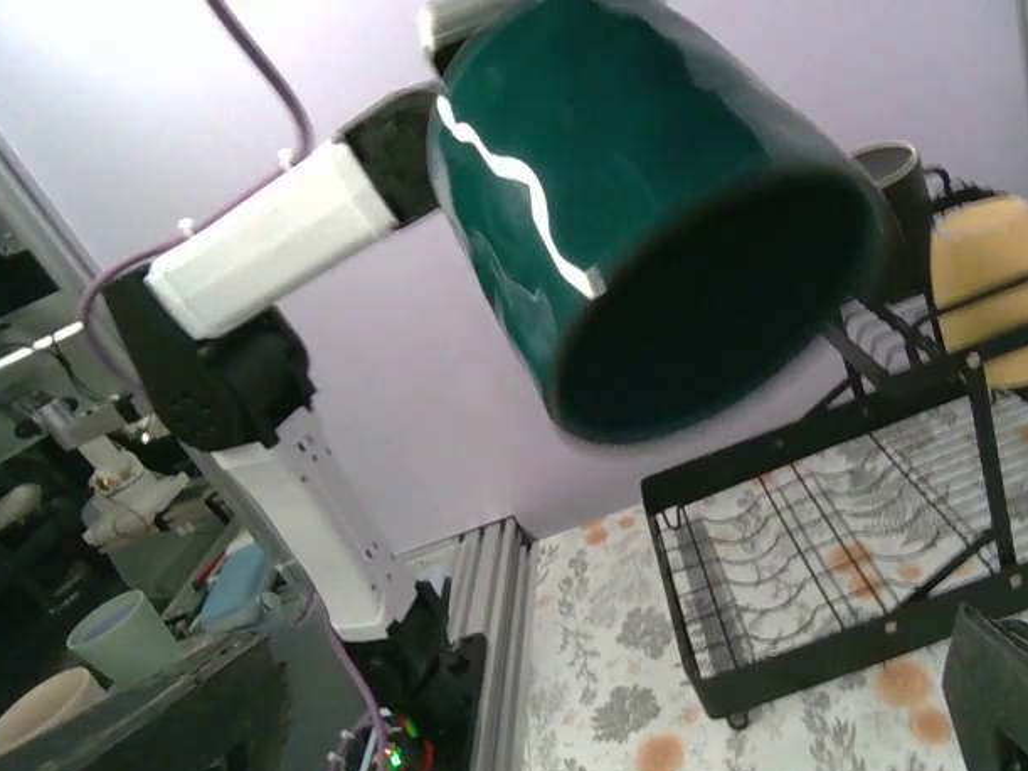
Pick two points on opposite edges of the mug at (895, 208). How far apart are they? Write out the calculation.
Real size ≈ 13.1 cm
Edge pixels: (889, 142), (904, 299)
Size in the image = sqrt((904 - 889)^2 + (299 - 142)^2) = 158 px
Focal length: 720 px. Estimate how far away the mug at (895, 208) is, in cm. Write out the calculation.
Depth = focal length * real size / size in the image = 720 * 13.1 / 158 = 59.7 cm
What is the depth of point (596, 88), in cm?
14.4
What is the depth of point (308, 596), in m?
0.972
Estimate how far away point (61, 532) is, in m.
3.131
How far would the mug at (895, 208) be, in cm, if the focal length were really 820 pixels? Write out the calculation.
Depth = focal length * real size / size in the image = 820 * 13.1 / 158 = 68.0 cm
